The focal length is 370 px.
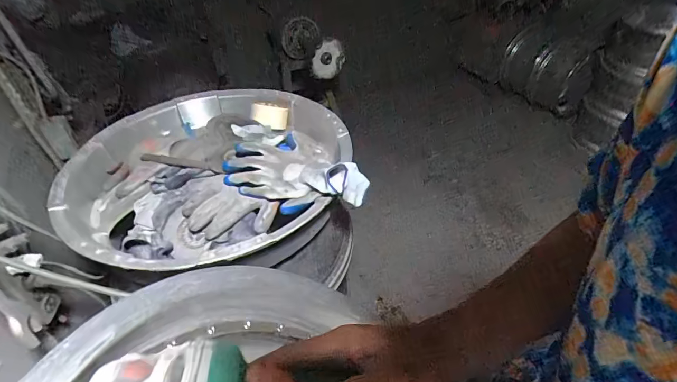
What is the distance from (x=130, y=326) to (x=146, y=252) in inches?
11.60

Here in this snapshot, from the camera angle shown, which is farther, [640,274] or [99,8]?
[99,8]

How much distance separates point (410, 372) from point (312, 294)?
250 mm

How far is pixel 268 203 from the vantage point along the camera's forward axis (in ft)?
2.090

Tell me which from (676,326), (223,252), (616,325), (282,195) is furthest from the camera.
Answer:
(282,195)

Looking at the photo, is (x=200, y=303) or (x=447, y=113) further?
(x=447, y=113)

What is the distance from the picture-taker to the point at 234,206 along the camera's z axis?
23.94 inches

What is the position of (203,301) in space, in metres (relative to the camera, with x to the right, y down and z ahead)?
(-0.138, 0.113, 0.373)

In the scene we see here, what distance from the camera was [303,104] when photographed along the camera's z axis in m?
0.878

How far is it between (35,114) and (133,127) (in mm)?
312

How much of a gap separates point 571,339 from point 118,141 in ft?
2.822

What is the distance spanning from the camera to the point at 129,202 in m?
0.659

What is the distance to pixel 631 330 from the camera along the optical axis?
197mm

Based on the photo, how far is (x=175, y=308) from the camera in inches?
13.23

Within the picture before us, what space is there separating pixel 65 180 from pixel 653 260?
0.805 metres

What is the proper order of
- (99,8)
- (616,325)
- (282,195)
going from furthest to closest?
(99,8)
(282,195)
(616,325)

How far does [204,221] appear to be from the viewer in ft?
1.888

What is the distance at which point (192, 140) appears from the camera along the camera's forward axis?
754 millimetres

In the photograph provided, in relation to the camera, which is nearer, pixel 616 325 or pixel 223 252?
pixel 616 325

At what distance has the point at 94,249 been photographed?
53.5 cm

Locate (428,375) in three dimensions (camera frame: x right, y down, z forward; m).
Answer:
(0.062, 0.126, 0.250)

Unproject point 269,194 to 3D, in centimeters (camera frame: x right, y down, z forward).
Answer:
(-11.9, 0.7, 62.8)

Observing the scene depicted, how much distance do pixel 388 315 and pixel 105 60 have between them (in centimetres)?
163.8
